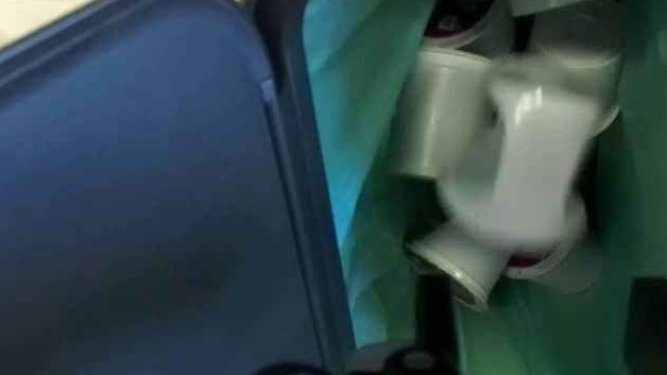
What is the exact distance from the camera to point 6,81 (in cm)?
12.8

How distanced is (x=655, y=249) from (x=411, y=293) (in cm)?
11.5

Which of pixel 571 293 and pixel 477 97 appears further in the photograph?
pixel 571 293

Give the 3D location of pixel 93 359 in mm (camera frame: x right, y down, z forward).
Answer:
(-46, 33, 152)

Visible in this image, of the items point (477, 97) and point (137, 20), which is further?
point (477, 97)

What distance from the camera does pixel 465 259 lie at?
1.078 feet

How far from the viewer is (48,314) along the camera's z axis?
0.140 m

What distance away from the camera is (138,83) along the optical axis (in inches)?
5.87

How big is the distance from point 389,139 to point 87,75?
16.4cm

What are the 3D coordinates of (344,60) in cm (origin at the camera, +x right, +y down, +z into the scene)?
(0.3, -3.4, 21.3)

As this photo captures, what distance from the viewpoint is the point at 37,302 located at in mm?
138

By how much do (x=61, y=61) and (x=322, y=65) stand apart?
8.0 centimetres

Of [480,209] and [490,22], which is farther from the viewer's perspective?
[480,209]

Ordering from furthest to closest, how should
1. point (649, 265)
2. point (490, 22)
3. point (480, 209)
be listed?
point (480, 209), point (490, 22), point (649, 265)

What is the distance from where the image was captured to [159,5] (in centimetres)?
15.2

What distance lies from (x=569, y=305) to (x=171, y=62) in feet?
0.809

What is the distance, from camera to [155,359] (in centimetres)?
16.6

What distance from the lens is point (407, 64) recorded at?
0.825ft

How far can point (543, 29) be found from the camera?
285 mm

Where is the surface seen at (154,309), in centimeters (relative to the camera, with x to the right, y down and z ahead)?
(-3.7, 2.6, 16.3)

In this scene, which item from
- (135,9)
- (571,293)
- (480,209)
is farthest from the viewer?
(571,293)

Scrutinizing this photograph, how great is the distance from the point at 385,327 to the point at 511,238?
0.070 m
